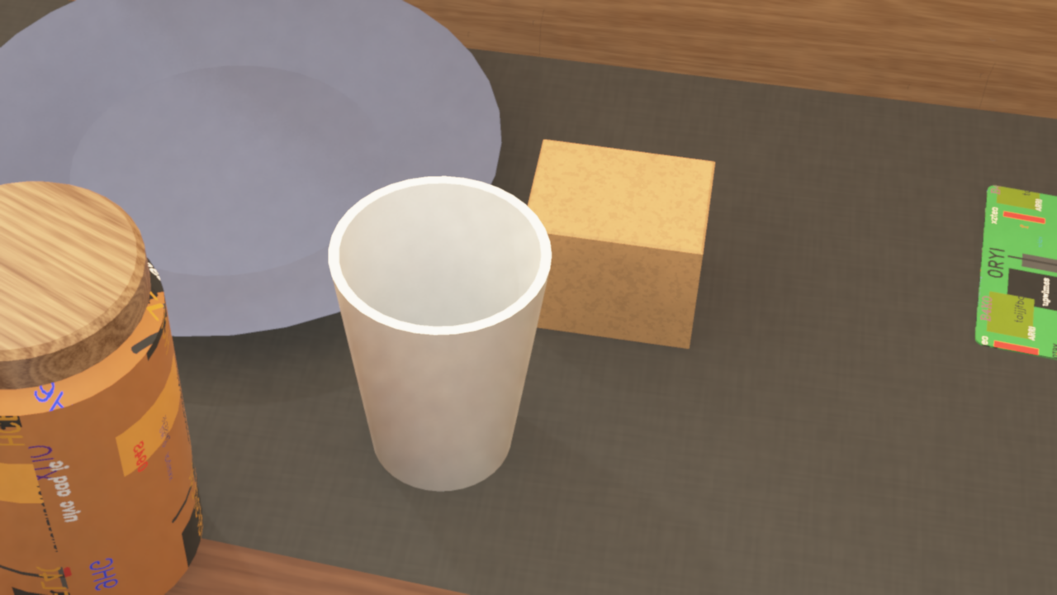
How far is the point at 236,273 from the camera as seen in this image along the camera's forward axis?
63.0 cm

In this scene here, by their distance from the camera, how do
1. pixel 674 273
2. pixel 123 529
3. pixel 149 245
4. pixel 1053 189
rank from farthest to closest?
1. pixel 1053 189
2. pixel 149 245
3. pixel 674 273
4. pixel 123 529

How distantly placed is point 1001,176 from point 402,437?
0.914 feet

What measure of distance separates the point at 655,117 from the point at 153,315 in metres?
0.288

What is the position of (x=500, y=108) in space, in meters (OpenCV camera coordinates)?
(-0.012, -0.076, 0.703)

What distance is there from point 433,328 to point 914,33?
0.342 meters

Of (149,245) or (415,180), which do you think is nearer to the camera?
(415,180)

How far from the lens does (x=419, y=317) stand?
577 mm

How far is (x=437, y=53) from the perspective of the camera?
0.698 meters

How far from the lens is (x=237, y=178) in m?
0.664

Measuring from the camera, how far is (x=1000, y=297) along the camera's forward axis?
63.8cm

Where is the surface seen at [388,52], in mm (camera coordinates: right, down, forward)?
(-57, -99, 705)

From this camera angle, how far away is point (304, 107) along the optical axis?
0.694 metres

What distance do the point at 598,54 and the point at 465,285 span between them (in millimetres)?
250

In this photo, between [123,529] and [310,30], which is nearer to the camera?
[123,529]

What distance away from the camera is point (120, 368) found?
1.505ft

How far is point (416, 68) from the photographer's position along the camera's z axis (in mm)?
697

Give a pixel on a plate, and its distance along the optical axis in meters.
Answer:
[242, 134], 0.682 meters
